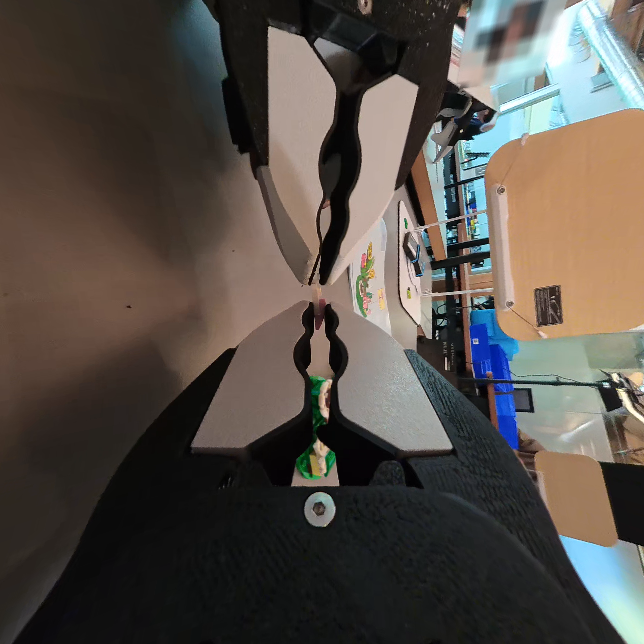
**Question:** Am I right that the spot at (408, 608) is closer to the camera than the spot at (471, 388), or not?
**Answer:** Yes.

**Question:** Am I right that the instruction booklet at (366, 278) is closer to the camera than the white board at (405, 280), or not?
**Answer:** Yes.

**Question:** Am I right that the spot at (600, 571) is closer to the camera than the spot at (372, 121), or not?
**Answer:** No.

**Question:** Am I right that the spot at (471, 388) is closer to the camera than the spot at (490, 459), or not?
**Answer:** No.

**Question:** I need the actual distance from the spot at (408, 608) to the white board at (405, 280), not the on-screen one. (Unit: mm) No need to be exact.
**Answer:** Straight line: 510 millimetres.

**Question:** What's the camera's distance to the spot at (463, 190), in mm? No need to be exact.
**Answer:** It's 2277 millimetres away.

